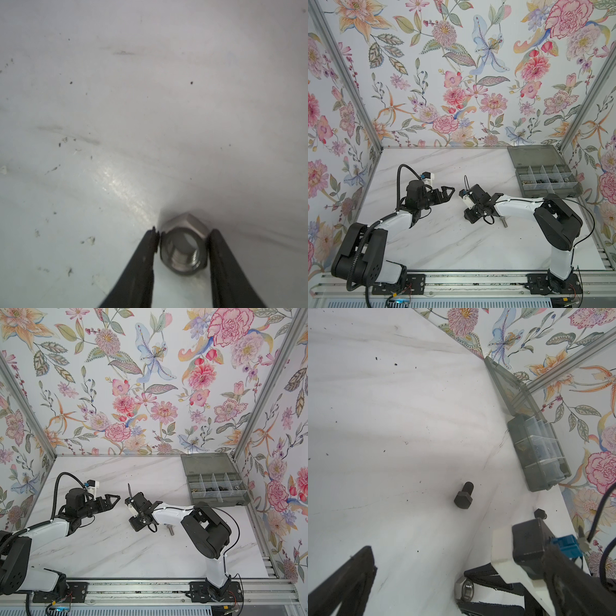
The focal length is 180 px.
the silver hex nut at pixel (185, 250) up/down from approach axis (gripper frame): down by 0.005 meters
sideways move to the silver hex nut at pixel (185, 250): right by 0.003 meters
